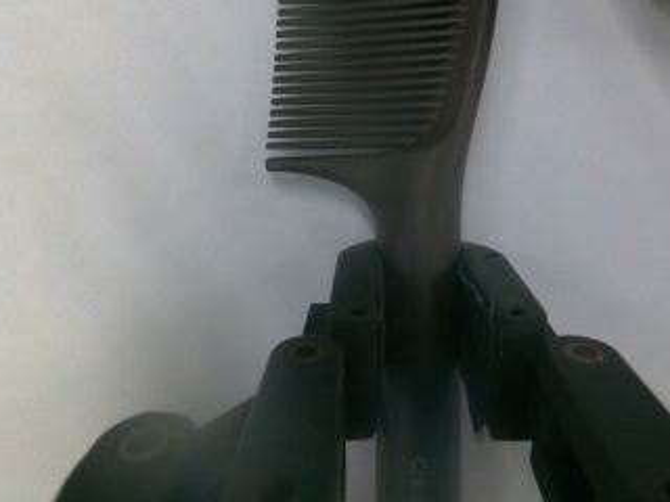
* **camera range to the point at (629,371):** 6.0 centimeters
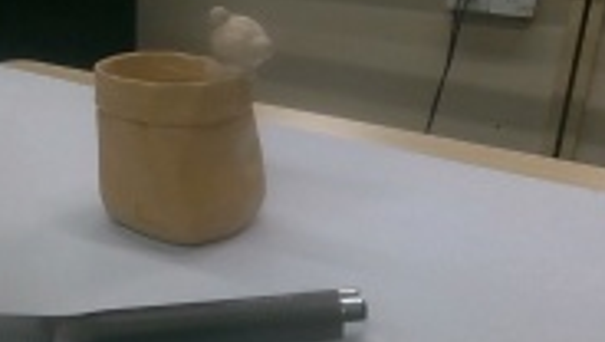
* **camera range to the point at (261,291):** 30.2 centimeters
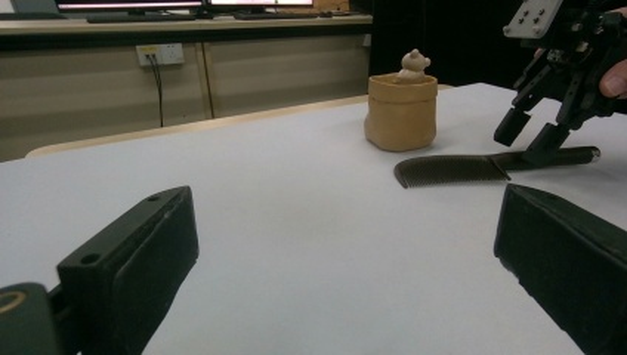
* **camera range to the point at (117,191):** 29.5 centimeters
